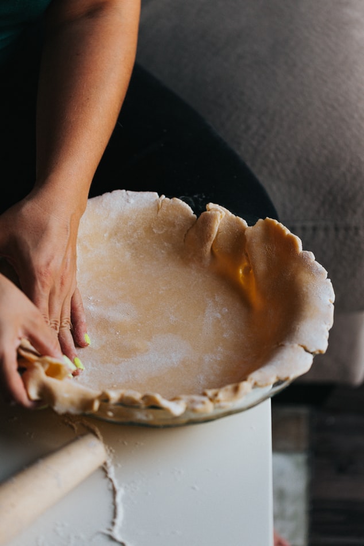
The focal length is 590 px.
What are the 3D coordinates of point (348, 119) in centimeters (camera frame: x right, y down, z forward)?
(37, -35, 132)

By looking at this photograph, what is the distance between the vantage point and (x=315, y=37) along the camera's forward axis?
1.49 meters

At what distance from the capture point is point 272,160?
129 centimetres

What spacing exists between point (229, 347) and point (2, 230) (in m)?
0.30

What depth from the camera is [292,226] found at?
1265 mm

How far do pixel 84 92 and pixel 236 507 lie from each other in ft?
2.05

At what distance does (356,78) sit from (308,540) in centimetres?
108

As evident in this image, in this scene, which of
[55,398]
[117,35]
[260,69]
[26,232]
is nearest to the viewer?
[55,398]

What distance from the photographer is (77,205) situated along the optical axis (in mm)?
773

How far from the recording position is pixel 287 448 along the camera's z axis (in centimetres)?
148

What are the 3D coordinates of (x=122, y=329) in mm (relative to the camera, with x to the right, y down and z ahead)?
(-74, 69, 723)

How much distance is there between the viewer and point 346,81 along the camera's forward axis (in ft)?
4.57

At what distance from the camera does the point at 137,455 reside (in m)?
0.63

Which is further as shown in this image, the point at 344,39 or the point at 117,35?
the point at 344,39

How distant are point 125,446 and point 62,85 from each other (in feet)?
1.85

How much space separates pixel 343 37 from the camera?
149cm

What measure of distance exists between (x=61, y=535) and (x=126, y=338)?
230 mm

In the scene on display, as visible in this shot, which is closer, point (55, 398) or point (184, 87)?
point (55, 398)

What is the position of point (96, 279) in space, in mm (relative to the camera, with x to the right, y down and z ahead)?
(-113, 9, 778)

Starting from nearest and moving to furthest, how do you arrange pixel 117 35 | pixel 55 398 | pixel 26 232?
pixel 55 398
pixel 26 232
pixel 117 35

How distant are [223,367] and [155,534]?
190mm

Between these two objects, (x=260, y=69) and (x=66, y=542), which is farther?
(x=260, y=69)

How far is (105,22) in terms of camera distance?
96 cm
